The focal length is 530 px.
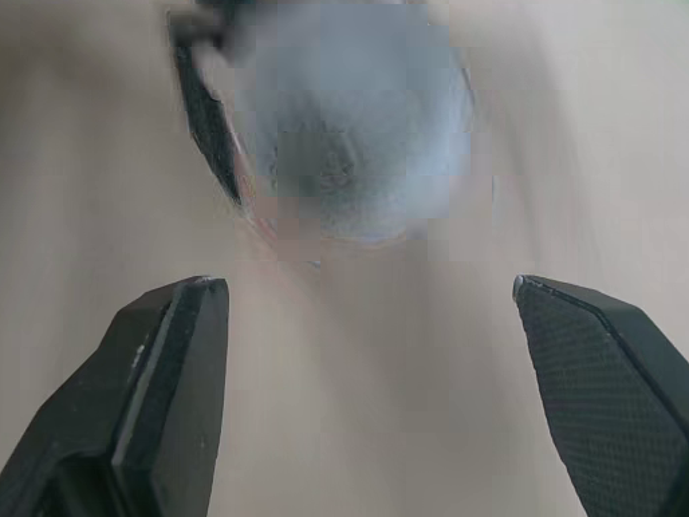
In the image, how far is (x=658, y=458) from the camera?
0.212 ft

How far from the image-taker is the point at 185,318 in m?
0.074

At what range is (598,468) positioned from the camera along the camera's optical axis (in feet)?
0.252

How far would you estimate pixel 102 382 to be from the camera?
0.204 feet

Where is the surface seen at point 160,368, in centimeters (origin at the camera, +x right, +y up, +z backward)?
(-2.3, -1.4, -6.5)

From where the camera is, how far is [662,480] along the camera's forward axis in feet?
0.211

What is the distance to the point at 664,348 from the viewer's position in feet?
0.233

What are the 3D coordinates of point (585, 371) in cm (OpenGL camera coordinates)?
(3.6, -1.7, -8.0)

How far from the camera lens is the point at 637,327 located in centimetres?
7.5

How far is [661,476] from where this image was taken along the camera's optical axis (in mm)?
64

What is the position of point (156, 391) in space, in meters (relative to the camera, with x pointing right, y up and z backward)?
(-0.022, -0.016, -0.062)

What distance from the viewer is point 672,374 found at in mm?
67
